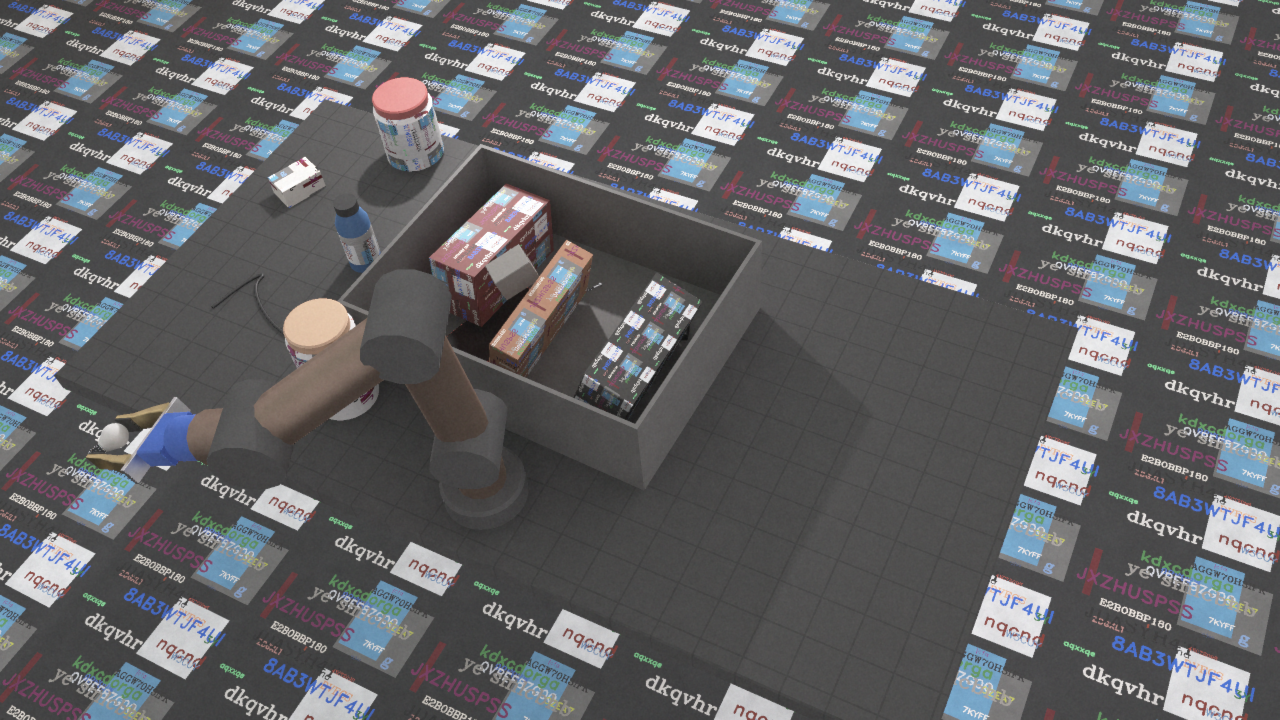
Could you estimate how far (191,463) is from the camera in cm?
223.5

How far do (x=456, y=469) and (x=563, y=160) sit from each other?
1.59 m

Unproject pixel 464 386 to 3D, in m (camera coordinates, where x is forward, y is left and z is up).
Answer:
(1.152, 0.173, -0.026)

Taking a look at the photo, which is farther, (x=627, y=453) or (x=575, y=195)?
(x=575, y=195)

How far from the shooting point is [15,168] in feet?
9.20

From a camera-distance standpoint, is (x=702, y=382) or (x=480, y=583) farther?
(x=480, y=583)

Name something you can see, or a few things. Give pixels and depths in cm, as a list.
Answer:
- box [638,348]: 129.5 cm

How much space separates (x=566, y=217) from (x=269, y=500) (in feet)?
3.23

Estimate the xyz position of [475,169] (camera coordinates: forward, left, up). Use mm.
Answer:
(1510, 212, 246)

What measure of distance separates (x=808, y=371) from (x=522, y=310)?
0.35 meters

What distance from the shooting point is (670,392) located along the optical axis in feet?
4.17

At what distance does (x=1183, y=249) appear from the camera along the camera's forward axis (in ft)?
7.90

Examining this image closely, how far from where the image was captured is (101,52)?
3.07 m

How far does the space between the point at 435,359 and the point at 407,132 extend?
634 mm

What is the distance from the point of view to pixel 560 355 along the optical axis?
4.705 feet

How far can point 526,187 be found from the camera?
1519 millimetres

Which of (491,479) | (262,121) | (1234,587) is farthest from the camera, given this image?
(262,121)

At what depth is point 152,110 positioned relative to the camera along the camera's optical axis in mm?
2908
